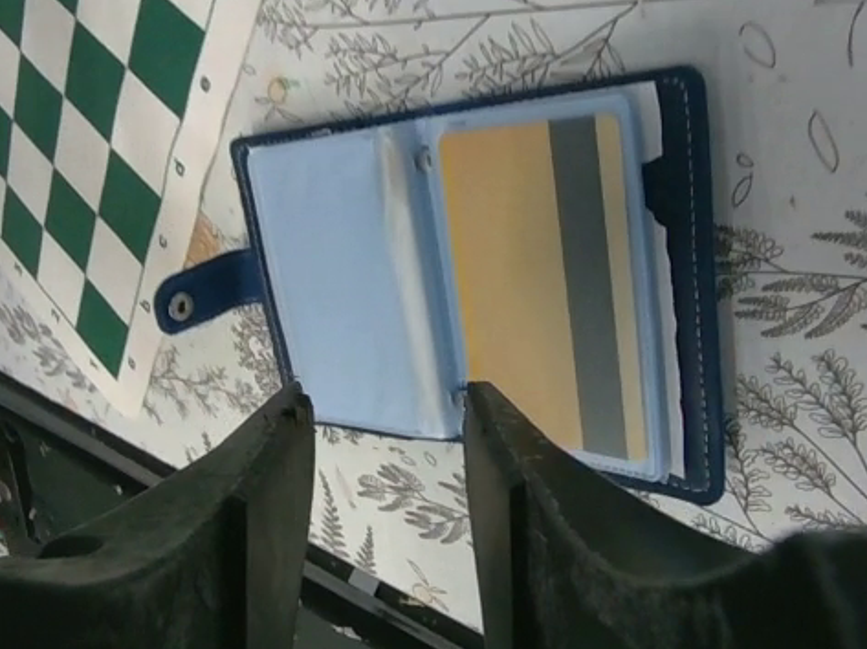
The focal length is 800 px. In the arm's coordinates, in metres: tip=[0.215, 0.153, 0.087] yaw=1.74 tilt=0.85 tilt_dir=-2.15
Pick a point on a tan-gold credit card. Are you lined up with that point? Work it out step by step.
Tan-gold credit card: at (543, 274)
Going straight down, the gripper lands at: (563, 299)
Gap right in the image: about -0.006 m
Gap up in the image: about 0.005 m
Image right, in the arm's axes = (cos(yaw), sin(yaw)) = (cos(1.74), sin(1.74)) = (-0.168, 0.986)
Image up, in the arm's axes = (-sin(yaw), cos(yaw)) = (-0.986, -0.168)
Move = gap right * image right + gap up * image up = -0.006 * (-0.168, 0.986) + 0.005 * (-0.986, -0.168) = (-0.004, -0.007) m
New position = tip + move = (0.215, 0.153) + (-0.004, -0.007) = (0.211, 0.146) m
Distance to move = sqrt((-0.004)^2 + (-0.007)^2) = 0.008 m
Lined up (within 0.02 m)? 0.008 < 0.02, so yes
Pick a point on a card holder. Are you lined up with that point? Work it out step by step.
Card holder: at (398, 222)
Going straight down, the gripper lands at: (563, 299)
Gap right in the image: about -0.054 m
Gap up in the image: about 0.010 m
Image right, in the arm's axes = (cos(yaw), sin(yaw)) = (cos(1.74), sin(1.74)) = (-0.168, 0.986)
Image up, in the arm's axes = (-sin(yaw), cos(yaw)) = (-0.986, -0.168)
Move = gap right * image right + gap up * image up = -0.054 * (-0.168, 0.986) + 0.010 * (-0.986, -0.168) = (-0.001, -0.055) m
New position = tip + move = (0.215, 0.153) + (-0.001, -0.055) = (0.214, 0.098) m
Distance to move = sqrt((-0.001)^2 + (-0.055)^2) = 0.055 m
Lined up (within 0.02 m)? 0.055 >= 0.02, so no
